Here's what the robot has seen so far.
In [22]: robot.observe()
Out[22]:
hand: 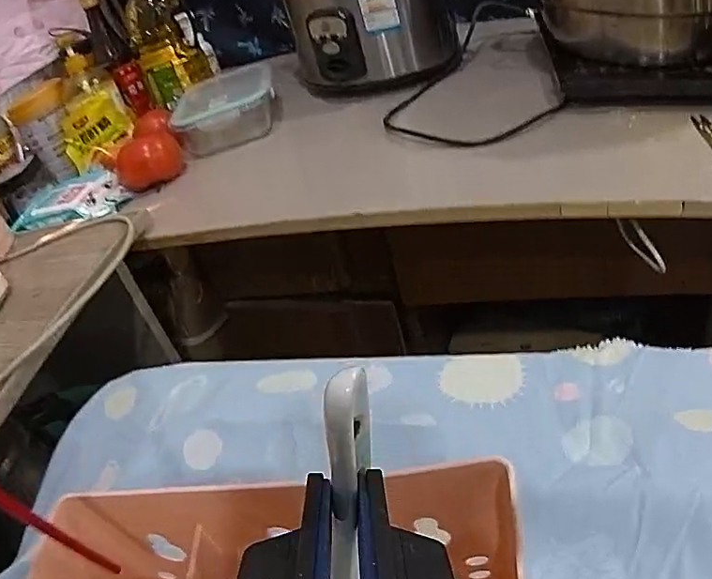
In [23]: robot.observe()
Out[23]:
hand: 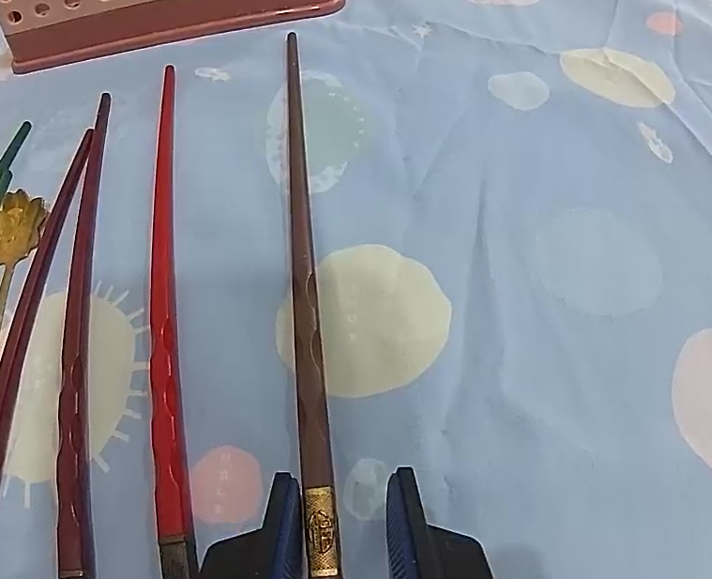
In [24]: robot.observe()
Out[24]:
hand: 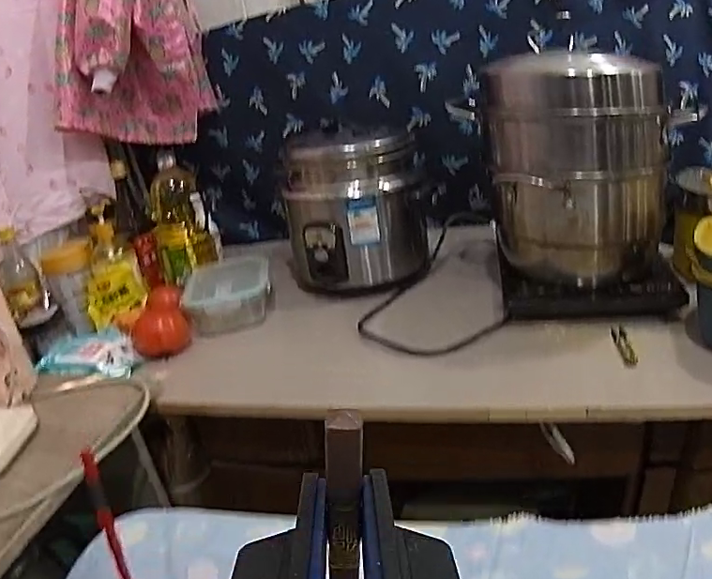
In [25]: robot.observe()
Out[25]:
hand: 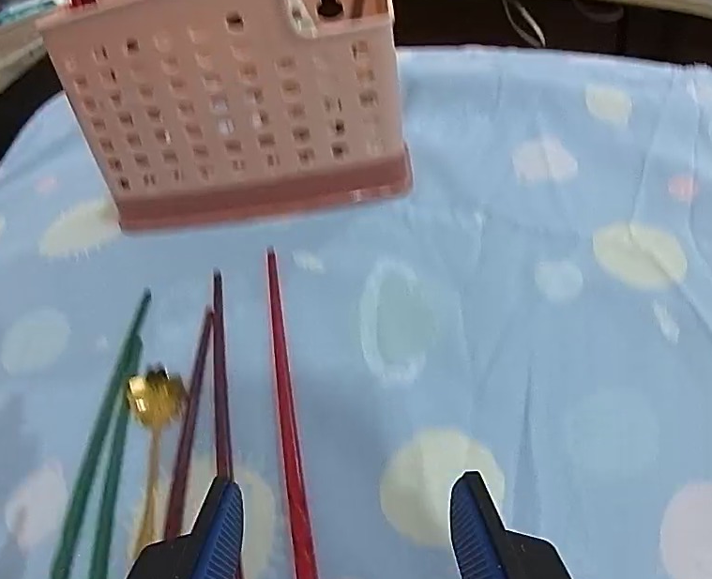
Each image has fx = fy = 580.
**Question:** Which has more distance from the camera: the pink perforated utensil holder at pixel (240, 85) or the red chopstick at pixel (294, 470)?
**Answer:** The pink perforated utensil holder

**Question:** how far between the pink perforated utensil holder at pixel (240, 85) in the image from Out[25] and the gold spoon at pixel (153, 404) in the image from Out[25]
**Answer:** 163 mm

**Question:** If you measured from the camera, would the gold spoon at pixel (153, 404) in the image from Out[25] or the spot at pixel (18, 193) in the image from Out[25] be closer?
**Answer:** The gold spoon at pixel (153, 404) in the image from Out[25]

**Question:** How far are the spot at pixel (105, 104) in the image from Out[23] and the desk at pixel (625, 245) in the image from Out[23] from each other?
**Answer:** 211 mm

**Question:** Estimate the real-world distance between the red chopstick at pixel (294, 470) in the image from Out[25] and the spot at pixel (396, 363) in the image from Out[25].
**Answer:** 65 mm

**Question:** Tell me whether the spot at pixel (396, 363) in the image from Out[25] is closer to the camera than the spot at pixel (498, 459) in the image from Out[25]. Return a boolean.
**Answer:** False

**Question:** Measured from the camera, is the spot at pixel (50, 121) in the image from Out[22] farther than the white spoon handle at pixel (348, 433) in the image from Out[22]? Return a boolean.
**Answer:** True

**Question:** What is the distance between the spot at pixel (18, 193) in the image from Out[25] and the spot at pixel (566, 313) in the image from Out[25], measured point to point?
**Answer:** 414 mm

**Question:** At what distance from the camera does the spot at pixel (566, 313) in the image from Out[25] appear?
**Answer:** 254 mm

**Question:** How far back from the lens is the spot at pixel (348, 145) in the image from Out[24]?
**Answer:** 912 mm

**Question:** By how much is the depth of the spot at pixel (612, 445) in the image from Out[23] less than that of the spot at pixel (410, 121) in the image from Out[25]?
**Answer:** 266 mm

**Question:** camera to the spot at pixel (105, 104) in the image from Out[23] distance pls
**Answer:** 228 mm

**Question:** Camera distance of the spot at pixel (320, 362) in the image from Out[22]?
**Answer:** 460 mm

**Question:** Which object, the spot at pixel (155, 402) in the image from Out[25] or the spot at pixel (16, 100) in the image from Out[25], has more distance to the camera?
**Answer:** The spot at pixel (16, 100) in the image from Out[25]

